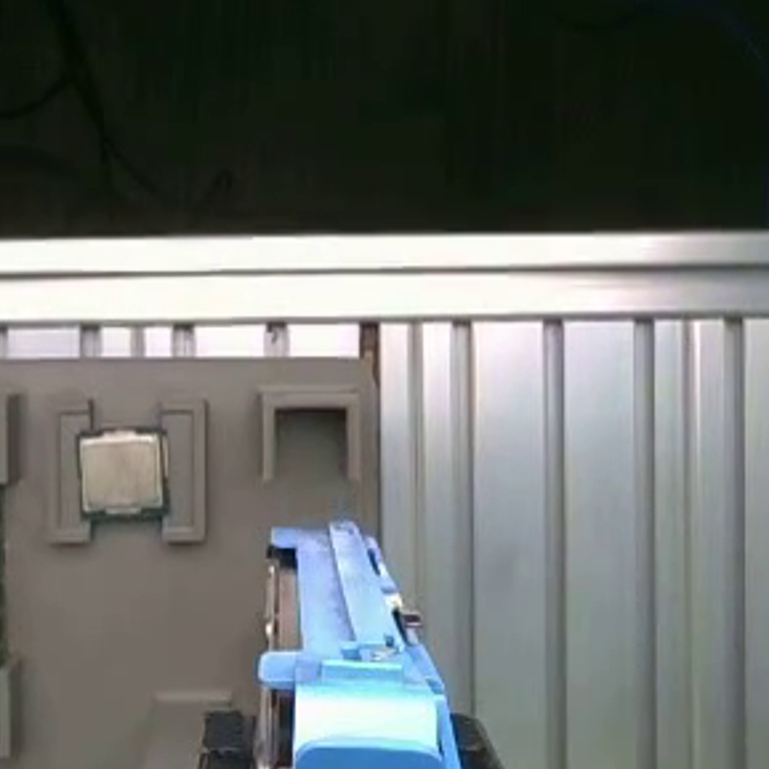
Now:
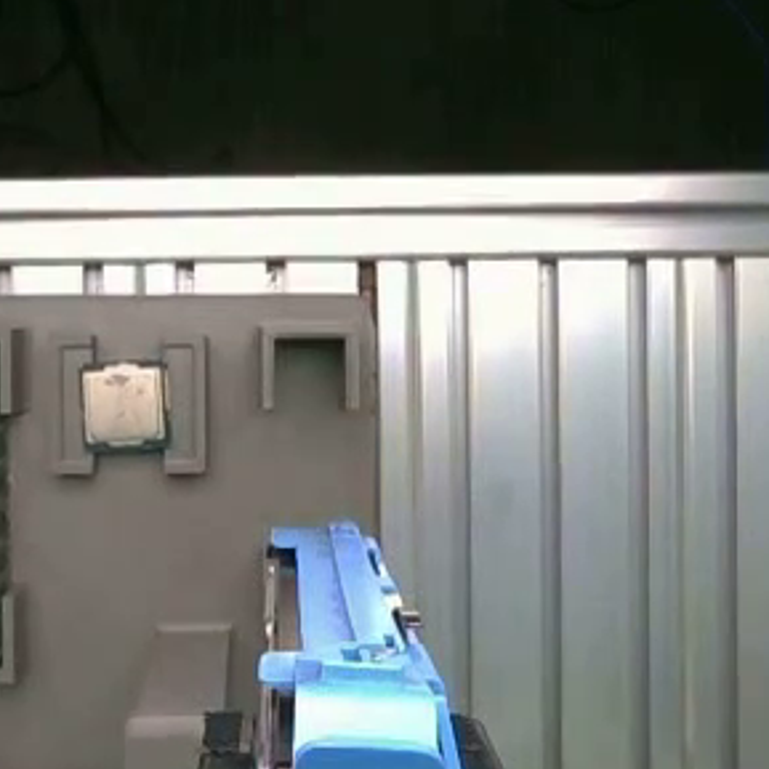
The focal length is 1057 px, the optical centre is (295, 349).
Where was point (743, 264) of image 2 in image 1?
[752, 326]
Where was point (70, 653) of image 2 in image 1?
[67, 722]
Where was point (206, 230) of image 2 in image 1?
[205, 290]
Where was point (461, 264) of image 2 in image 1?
[465, 326]
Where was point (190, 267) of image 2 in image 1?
[189, 329]
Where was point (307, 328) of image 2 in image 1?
[308, 397]
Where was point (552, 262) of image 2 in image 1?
[557, 323]
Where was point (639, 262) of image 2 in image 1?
[647, 323]
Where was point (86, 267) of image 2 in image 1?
[83, 329]
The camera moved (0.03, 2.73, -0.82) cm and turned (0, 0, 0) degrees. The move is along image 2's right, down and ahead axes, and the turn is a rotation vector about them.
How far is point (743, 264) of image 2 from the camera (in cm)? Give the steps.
In image 1: (752, 326)
Lens distortion: small
With the camera's turn undone = (752, 326) rotated by (0, 0, 0) degrees = (752, 326)
Parallax in y = 326 - 264 = 62 px
Pixels from centre = 326 - 349 = -23 px
Depth = (focal length * move down - pixels from centre * move ahead) / parallax = (1057 * 2.73 - (-23) * (-0.82)) / 62 = (2885.61 - 18.86) / 62 = 2866.75 / 62 = 46.2 cm
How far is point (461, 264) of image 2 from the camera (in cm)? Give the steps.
In image 1: (465, 326)
Lens distortion: small
With the camera's turn undone = (465, 326) rotated by (0, 0, 0) degrees = (465, 326)
Parallax in y = 326 - 264 = 62 px
Pixels from centre = 326 - 349 = -23 px
Depth = (focal length * move down - pixels from centre * move ahead) / parallax = (1057 * 2.73 - (-23) * (-0.82)) / 62 = (2885.61 - 18.86) / 62 = 2866.75 / 62 = 46.2 cm
